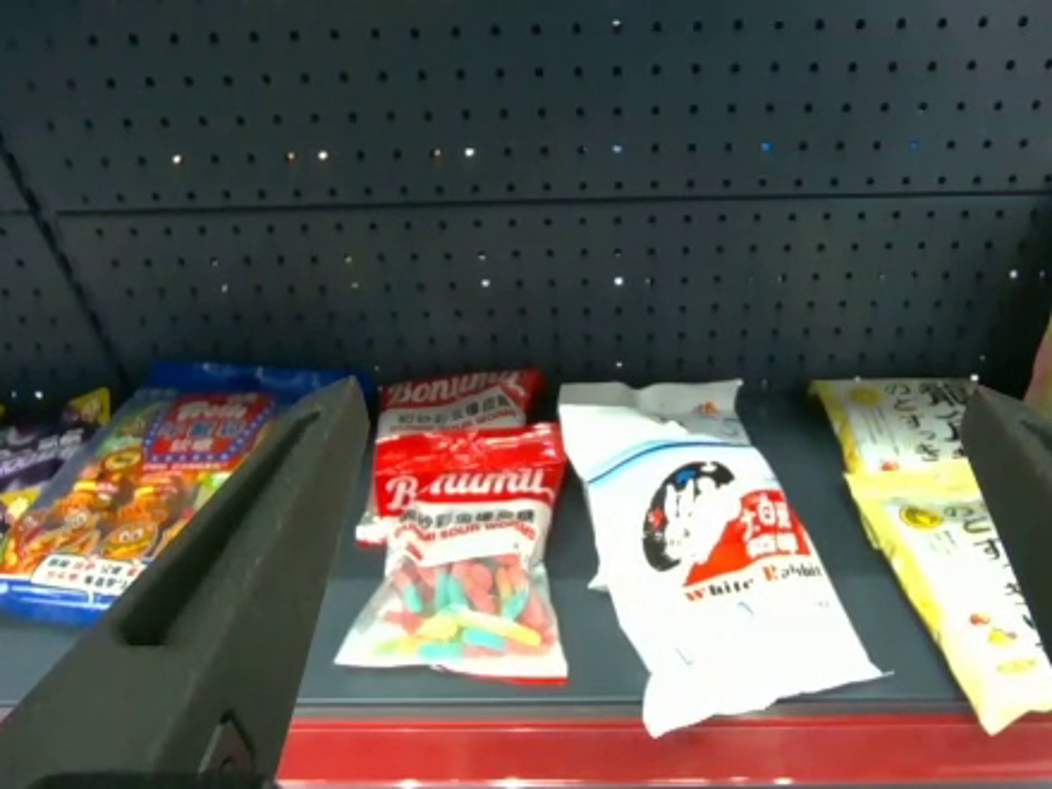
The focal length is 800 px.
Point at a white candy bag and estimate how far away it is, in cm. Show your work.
Pixel: (716, 582)
Opposite edges: (596, 579), (788, 506)
Size in the image = √((788 - 596)² + (579 - 506)²) = 205 px
Actual size ≈ 12.3 cm
Depth = focal length · actual size / size in the image = 800 · 12.3 / 205 = 48.0 cm
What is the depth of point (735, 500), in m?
0.476
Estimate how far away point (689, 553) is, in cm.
47.2
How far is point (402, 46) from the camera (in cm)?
49.1
